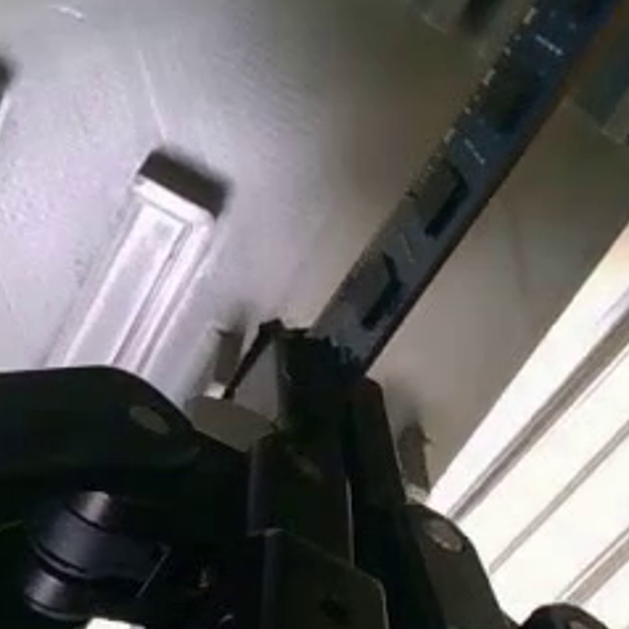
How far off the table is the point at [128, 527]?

12.1 centimetres

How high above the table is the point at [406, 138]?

0.0 centimetres

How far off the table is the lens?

20.9 centimetres

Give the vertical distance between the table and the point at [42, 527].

12.2 centimetres

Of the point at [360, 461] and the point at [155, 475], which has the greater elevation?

the point at [155, 475]

